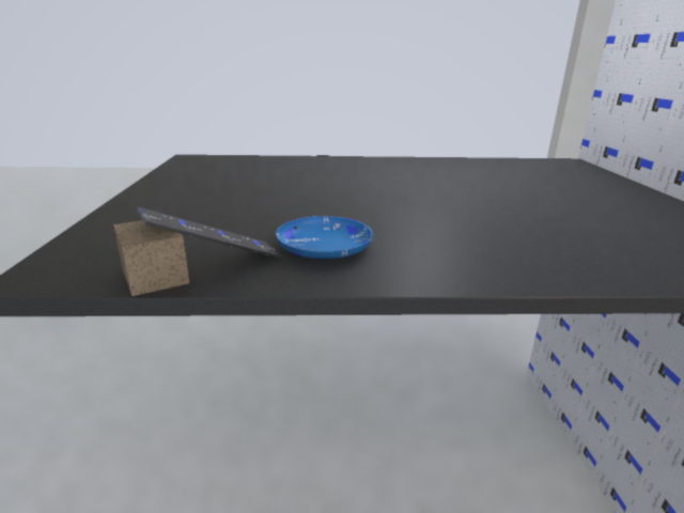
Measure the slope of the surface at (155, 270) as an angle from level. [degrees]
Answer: 90 degrees
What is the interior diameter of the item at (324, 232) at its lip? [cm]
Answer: 16.9 centimetres
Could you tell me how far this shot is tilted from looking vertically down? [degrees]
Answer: 65 degrees
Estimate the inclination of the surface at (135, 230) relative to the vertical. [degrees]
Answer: 90 degrees
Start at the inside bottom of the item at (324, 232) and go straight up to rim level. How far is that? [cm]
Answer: 2.0 centimetres
